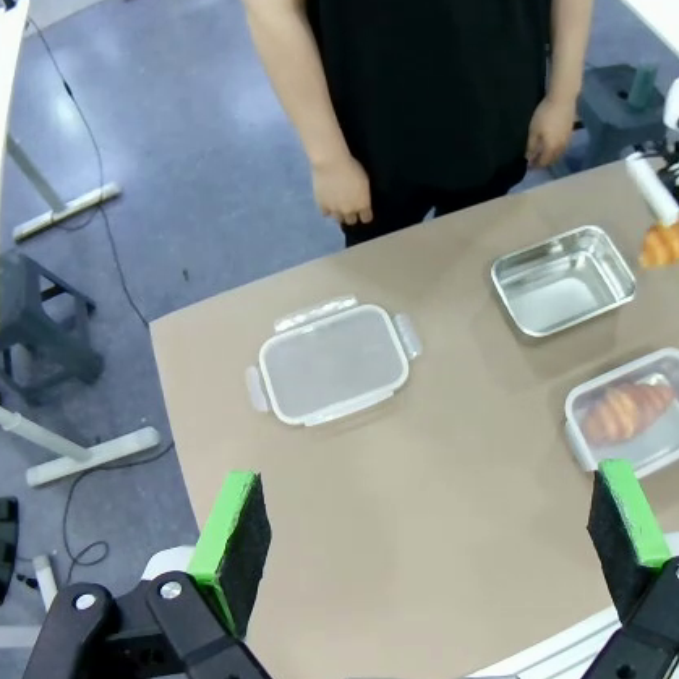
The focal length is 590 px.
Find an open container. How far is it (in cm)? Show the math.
Position in the image: (563, 279)
Edge pixels: (502, 305), (622, 256)
Span in the image = √((622 - 502)² + (305 - 256)²) = 130 px
True span ≈ 18.6 cm
Distance = focal length × true span / span in the image = 590 × 18.6 / 130 = 84.4 cm
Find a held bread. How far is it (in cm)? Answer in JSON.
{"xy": [665, 239], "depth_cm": 61.2}
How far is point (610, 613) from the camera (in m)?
0.75
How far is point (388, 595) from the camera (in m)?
0.65
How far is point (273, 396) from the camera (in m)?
0.75
